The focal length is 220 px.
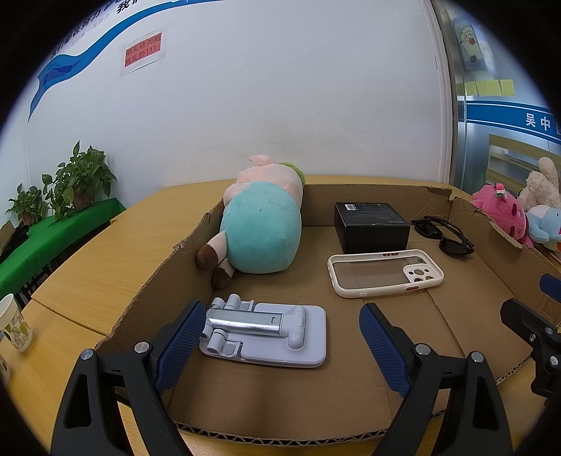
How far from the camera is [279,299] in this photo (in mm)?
224

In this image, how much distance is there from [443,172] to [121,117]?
158.2 centimetres

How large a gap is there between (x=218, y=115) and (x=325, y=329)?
86.1 centimetres

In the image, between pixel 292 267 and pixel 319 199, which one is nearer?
pixel 292 267

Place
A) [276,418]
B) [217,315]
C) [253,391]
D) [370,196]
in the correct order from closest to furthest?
[276,418] < [253,391] < [217,315] < [370,196]

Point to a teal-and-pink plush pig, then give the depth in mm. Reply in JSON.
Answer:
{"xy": [263, 225], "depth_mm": 213}

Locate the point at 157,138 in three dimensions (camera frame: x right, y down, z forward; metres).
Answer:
(-0.560, -0.459, 0.770)

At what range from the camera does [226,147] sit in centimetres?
80.0

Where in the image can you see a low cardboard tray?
[484, 302]

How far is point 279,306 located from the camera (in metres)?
0.194

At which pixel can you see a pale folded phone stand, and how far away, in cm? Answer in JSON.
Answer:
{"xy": [267, 332], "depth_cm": 16.2}

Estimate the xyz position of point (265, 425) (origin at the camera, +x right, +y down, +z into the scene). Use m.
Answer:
(-0.012, 0.127, 0.108)

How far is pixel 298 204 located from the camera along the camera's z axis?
0.280 m

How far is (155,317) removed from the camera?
0.125 meters

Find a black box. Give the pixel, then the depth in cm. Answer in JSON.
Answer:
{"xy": [372, 226], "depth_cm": 27.2}

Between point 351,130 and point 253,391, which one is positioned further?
point 351,130

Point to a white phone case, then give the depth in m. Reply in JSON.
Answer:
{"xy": [386, 274], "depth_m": 0.248}

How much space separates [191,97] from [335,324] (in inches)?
37.08

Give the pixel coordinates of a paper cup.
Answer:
(14,326)

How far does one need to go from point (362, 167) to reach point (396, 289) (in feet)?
2.412

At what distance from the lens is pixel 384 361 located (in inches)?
2.94

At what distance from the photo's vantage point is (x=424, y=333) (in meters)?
0.162

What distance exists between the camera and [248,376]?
14.5 cm
